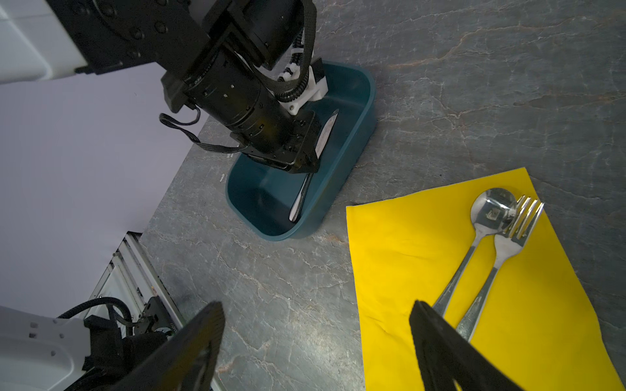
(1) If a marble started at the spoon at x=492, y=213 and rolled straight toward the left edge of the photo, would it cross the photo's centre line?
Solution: yes
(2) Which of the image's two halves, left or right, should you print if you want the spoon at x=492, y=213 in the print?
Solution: right
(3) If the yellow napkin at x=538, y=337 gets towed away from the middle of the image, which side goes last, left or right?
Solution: left
